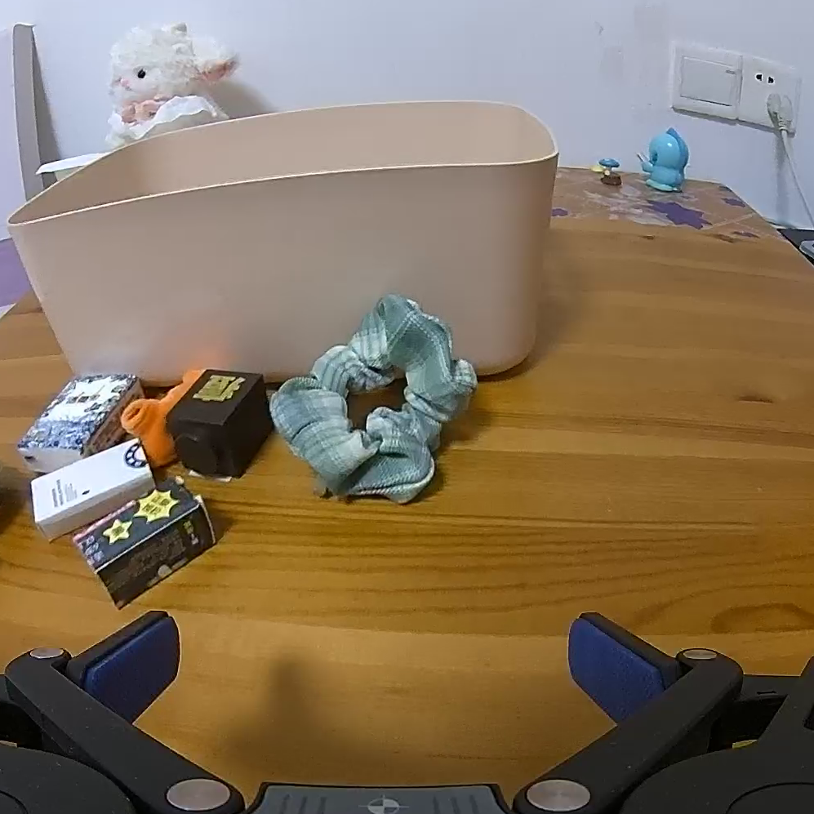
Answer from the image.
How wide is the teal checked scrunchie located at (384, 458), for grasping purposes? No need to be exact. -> 7 cm.
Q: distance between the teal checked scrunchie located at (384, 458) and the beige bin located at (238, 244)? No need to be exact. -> 12 cm.
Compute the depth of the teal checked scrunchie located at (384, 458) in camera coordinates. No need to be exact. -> 25 cm.
